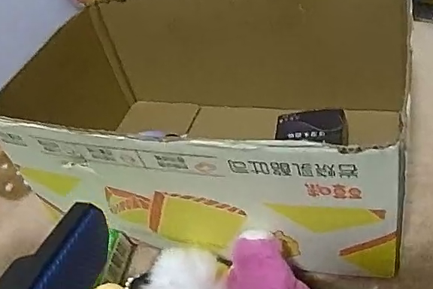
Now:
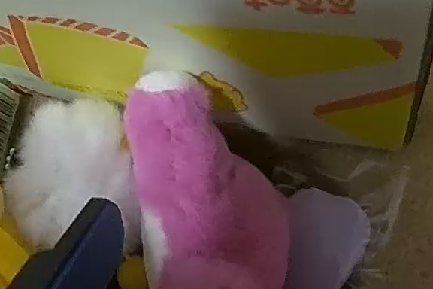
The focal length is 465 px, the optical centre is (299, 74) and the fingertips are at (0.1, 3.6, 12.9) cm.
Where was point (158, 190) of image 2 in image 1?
out of view
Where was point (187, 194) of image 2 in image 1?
out of view
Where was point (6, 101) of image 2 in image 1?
[123, 246]
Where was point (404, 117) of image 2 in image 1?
[392, 257]
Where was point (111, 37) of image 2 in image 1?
[225, 209]
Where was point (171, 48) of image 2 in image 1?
[261, 216]
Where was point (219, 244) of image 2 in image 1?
out of view
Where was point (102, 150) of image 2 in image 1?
[208, 276]
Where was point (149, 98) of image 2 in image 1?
[249, 243]
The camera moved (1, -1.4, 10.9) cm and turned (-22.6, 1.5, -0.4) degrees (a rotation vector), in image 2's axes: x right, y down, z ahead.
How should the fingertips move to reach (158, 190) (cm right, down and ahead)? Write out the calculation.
Match in image 1: out of view, so can't triangulate
Depth ≈ 11.6 cm
Right of the camera ≈ -3.7 cm
Down from the camera ≈ 3.0 cm
From the fingertips = (right, down, depth) - fingertips = (-3.7, 3.0, 11.6) - (0.1, 3.6, 12.9) = (-3.8, -0.6, -1.3) cm
Between the fingers? maybe
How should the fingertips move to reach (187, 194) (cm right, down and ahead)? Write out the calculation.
Match in image 1: out of view, so can't triangulate
Depth ≈ 11.5 cm
Right of the camera ≈ -2.9 cm
Down from the camera ≈ 3.1 cm
From the fingertips = (right, down, depth) - fingertips = (-2.9, 3.1, 11.5) - (0.1, 3.6, 12.9) = (-3.0, -0.5, -1.4) cm
Between the fingers? maybe
